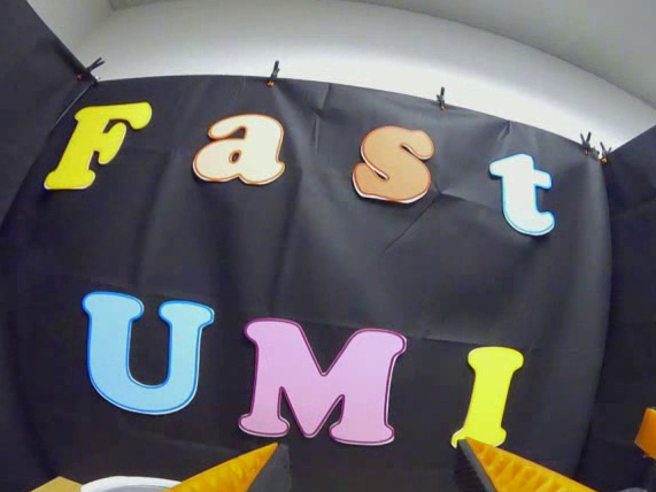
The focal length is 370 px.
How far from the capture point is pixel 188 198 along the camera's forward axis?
520mm

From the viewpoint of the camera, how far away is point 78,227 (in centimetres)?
49.7

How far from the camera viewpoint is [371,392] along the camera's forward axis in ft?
1.528

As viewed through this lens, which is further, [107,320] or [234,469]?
[107,320]

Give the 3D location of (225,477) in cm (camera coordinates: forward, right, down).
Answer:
(9.3, -3.6, 8.2)

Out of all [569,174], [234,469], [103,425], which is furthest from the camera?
[569,174]

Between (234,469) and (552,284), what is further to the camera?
(552,284)

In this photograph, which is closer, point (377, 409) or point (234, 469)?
point (234, 469)

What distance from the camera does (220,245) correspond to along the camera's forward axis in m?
0.511

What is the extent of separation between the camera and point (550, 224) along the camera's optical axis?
0.568 meters

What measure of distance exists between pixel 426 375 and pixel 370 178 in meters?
0.341

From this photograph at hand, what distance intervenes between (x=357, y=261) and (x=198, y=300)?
0.764ft

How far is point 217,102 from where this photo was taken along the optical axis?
22.56 inches

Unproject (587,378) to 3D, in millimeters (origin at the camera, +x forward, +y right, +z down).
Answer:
(497, 464, 259)

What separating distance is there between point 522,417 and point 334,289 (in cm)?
40.0

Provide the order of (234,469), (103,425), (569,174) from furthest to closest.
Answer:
(569,174) > (103,425) > (234,469)

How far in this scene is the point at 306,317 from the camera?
488mm

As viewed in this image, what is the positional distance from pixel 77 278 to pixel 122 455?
32.0 cm

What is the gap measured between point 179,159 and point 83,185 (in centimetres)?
17.9

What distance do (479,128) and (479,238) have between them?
0.824 ft

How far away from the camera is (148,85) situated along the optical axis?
567 mm

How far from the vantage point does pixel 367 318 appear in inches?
19.36

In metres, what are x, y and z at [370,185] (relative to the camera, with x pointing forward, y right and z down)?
(0.545, 0.062, -0.104)
